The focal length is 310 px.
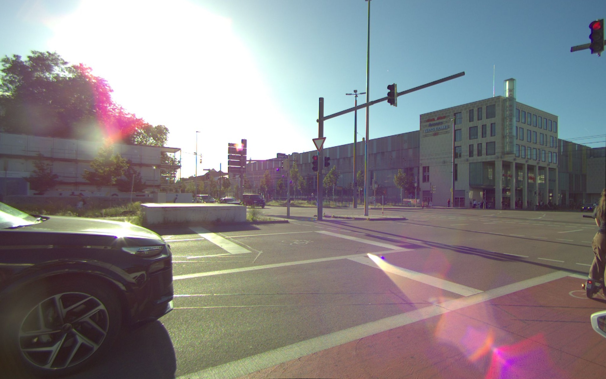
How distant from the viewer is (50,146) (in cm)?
3907

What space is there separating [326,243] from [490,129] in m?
65.5

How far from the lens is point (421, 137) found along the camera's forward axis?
73397 millimetres

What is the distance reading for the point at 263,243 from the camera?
8.43 meters

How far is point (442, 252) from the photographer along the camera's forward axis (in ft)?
25.1

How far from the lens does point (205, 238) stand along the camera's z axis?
897 centimetres

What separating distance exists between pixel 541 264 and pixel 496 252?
1.11 metres

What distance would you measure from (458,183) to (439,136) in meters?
11.0

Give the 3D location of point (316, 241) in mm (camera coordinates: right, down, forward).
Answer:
(328, 1349, 8849)

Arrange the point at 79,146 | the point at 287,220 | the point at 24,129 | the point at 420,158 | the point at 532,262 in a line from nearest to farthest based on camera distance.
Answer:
1. the point at 532,262
2. the point at 287,220
3. the point at 79,146
4. the point at 24,129
5. the point at 420,158

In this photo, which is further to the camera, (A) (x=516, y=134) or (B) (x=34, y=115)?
(A) (x=516, y=134)

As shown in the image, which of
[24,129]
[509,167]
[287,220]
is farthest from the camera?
[509,167]

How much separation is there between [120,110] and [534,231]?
56453mm

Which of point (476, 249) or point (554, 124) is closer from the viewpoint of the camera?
point (476, 249)

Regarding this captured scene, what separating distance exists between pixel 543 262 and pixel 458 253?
1.68 metres

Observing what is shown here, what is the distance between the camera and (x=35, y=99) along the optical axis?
145 ft

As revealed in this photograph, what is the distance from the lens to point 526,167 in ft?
241

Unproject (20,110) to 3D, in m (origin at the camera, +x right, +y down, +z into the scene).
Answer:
(-42.45, -11.66, 46.33)

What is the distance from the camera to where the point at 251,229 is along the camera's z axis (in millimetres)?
10944

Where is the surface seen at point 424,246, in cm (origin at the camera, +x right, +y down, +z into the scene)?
(321, 143, 840)

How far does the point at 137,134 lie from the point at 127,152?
64.4 ft

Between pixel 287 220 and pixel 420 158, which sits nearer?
pixel 287 220

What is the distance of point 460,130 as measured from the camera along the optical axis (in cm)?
6602
